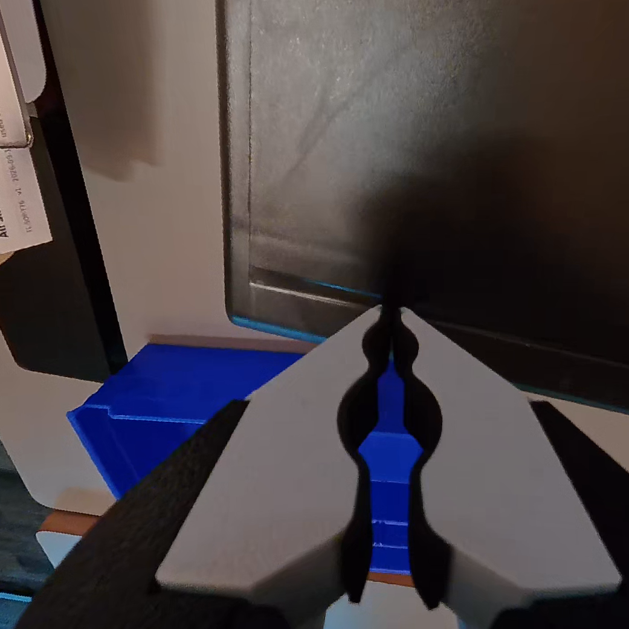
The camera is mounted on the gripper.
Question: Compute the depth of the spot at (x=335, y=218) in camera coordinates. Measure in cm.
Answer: 13.7 cm

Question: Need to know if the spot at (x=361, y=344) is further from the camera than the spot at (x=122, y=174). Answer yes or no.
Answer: no

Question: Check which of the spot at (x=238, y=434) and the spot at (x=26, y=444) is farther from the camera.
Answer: the spot at (x=26, y=444)

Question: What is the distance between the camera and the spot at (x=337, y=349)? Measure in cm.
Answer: 11.2 cm

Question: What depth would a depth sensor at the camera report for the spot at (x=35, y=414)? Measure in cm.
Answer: 58.8 cm

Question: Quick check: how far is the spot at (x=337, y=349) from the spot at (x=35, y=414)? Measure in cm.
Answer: 57.5 cm

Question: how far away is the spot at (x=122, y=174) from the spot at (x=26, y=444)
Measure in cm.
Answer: 39.8 cm

